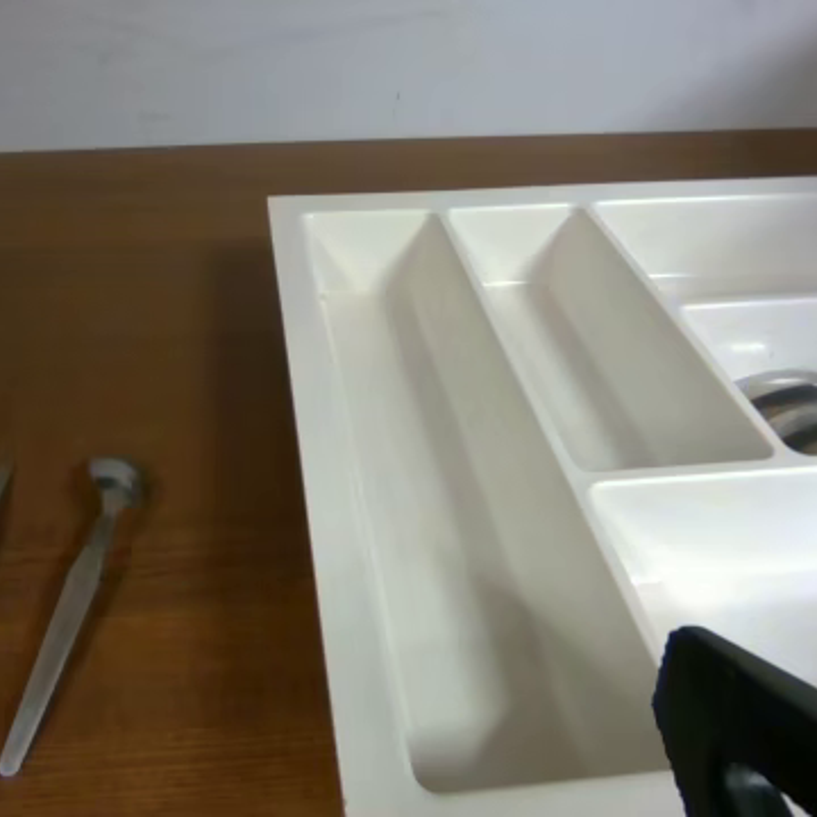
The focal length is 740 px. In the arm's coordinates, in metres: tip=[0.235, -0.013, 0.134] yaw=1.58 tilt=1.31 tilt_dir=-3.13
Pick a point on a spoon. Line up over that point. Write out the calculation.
Spoon: at (779, 389)
Going straight down, the gripper lands: below the picture
Gap right in the picture ≈ 0.223 m
Gap up in the picture ≈ 0.223 m
Picture right, in the arm's axes = (cos(yaw), sin(yaw)) = (cos(1.58), sin(1.58)) = (-0.009, 1.000)
Picture up, in the arm's axes = (-sin(yaw), cos(yaw)) = (-1.000, -0.009)
Move = gap right × picture right + gap up × picture up = 0.223 × (-0.009, 1.000) + 0.223 × (-1.000, -0.009) = (-0.225, 0.221) m
Target = tip + move = (0.235, -0.013) + (-0.225, 0.221) = (0.010, 0.208) m
Length of the move = √((-0.225)² + 0.221²) = 0.315 m
Lined up before moving (within 0.02 m)? 0.315 ≥ 0.02, so no
